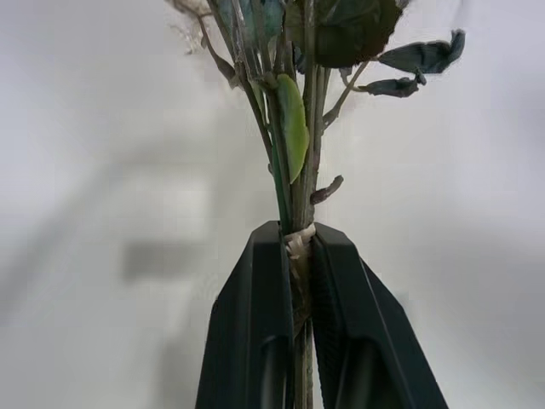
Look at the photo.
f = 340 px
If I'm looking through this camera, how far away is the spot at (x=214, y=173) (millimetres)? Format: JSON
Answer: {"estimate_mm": 151}
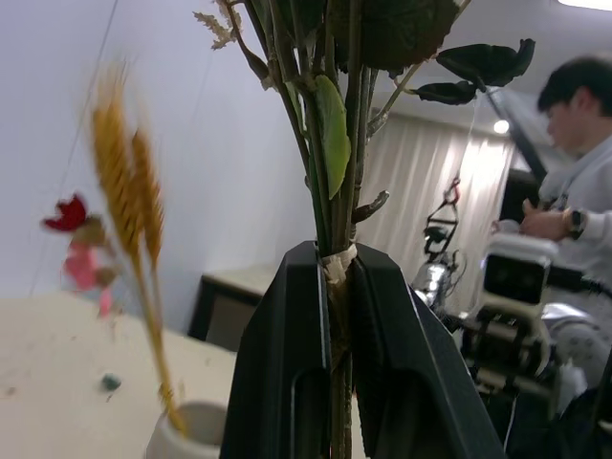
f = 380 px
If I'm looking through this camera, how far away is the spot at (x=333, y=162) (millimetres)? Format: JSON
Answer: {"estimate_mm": 82}
